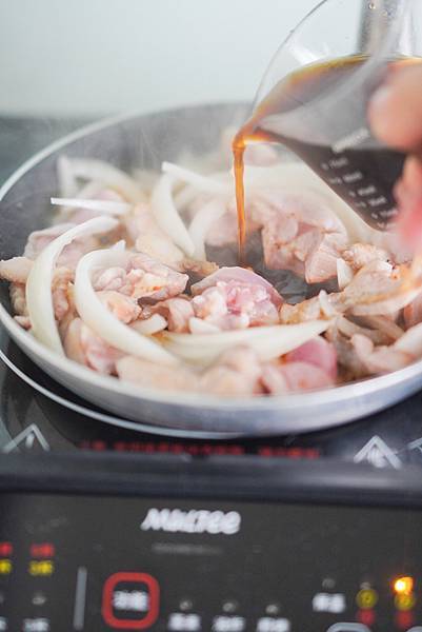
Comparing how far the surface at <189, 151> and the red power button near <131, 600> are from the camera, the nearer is the red power button near <131, 600>.
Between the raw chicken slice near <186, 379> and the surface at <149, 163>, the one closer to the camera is the raw chicken slice near <186, 379>.
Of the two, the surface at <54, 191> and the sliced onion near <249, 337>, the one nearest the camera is the sliced onion near <249, 337>.
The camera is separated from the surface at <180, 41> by 80 centimeters.
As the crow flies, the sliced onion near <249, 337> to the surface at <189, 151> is 20 centimeters.
